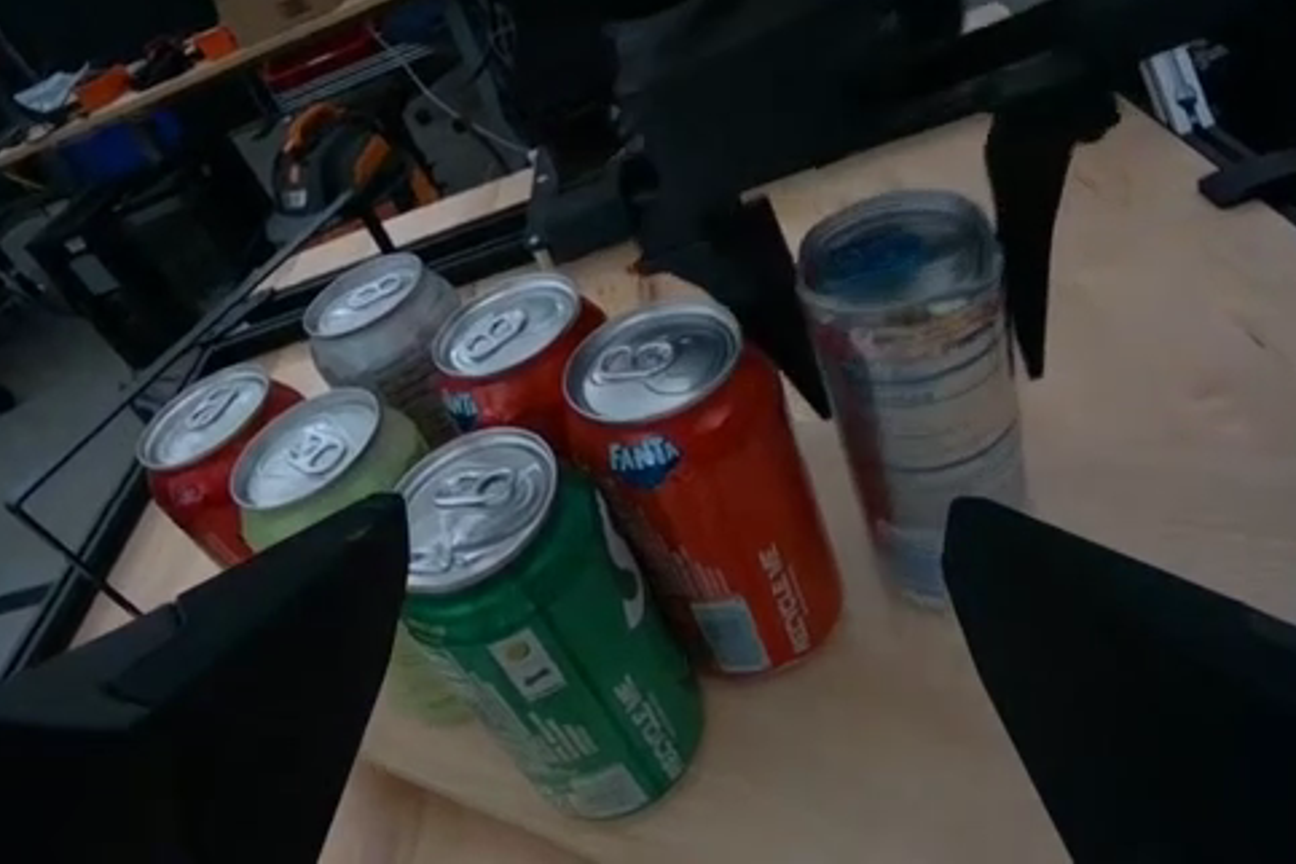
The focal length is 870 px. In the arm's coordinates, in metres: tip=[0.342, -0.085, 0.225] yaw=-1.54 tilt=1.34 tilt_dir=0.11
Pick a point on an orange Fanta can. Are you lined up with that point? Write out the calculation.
Orange Fanta can: at (701, 495)
Spot straight below the gripper: below the image
Gap right in the image ≈ -0.013 m
Gap up in the image ≈ 0.102 m
Image right, in the arm's axes = (cos(yaw), sin(yaw)) = (cos(-1.54), sin(-1.54)) = (0.031, -1.000)
Image up, in the arm's axes = (-sin(yaw), cos(yaw)) = (1.000, 0.031)
Move = gap right × image right + gap up × image up = -0.013 × (0.031, -1.000) + 0.102 × (1.000, 0.031) = (0.102, 0.016) m
Goal = tip + move = (0.342, -0.085) + (0.102, 0.016) = (0.444, -0.069) m
Distance to move = √(0.102² + 0.016²) = 0.103 m
Lined up (within 0.02 m)? 0.103 ≥ 0.02, so no
